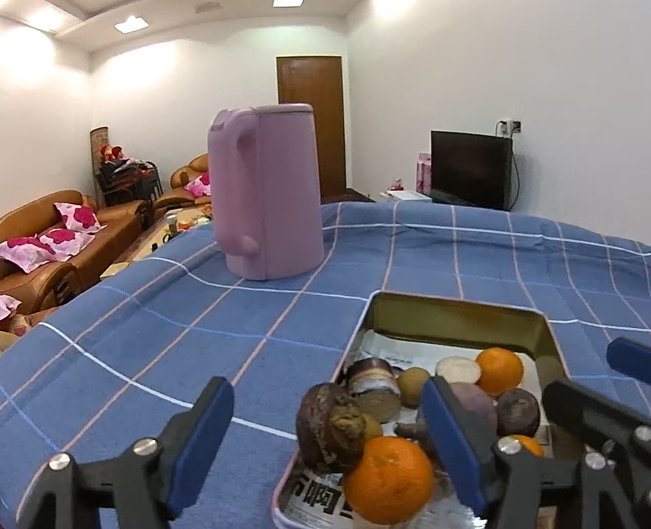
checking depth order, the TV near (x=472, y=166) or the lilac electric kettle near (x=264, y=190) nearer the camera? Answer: the lilac electric kettle
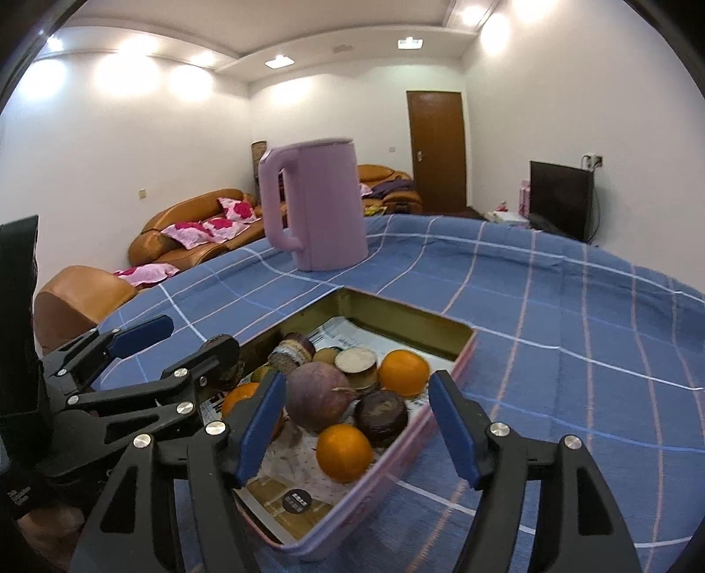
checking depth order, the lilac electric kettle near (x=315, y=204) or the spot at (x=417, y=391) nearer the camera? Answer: the spot at (x=417, y=391)
